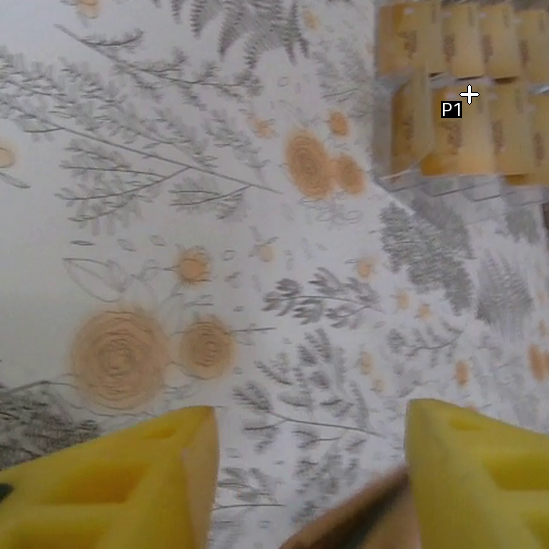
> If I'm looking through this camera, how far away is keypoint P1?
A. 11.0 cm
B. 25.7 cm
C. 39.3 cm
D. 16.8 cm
C. 39.3 cm
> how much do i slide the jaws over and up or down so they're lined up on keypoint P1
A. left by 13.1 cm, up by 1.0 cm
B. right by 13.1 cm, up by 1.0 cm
B. right by 13.1 cm, up by 1.0 cm
